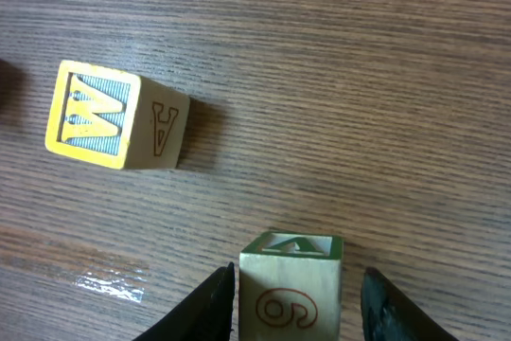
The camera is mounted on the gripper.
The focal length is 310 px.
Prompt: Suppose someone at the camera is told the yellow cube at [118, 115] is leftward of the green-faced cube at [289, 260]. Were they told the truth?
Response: Yes.

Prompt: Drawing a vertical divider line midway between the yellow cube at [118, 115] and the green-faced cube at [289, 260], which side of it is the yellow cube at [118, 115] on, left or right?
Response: Left.

